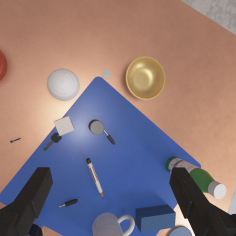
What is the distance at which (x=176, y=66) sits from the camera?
42.5 cm

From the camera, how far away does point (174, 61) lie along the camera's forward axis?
42.3cm

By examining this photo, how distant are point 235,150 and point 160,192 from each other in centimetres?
28.7

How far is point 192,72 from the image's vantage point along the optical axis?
0.44m

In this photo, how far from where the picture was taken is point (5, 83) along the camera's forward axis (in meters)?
0.31

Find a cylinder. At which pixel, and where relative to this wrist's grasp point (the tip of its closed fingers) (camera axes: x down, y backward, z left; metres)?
[96,127], offset (-0.025, -0.215, 0.043)

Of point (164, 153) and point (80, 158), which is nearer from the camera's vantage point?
point (80, 158)

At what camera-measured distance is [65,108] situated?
347 millimetres

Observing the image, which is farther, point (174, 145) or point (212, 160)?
point (212, 160)

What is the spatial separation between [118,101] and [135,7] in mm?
239

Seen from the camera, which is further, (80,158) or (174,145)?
(174,145)

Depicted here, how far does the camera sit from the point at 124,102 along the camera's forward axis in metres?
0.39

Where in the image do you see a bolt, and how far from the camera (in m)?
(12, 141), 0.315 m

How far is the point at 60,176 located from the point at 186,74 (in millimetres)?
426

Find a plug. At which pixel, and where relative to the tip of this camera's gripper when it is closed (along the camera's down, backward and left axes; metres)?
(109,137), offset (0.004, -0.253, 0.015)

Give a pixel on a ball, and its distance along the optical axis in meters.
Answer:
(63, 84), 0.281 meters

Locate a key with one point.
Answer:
(54, 140)

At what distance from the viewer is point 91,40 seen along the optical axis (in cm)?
35.5

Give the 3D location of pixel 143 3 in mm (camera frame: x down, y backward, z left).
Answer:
(-290, -386, -63)

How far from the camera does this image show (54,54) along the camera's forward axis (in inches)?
13.13

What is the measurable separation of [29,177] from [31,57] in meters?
0.27

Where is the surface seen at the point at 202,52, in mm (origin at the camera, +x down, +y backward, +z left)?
(-188, -447, -241)

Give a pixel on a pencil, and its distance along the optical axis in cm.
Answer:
[94,176], 36.6 cm
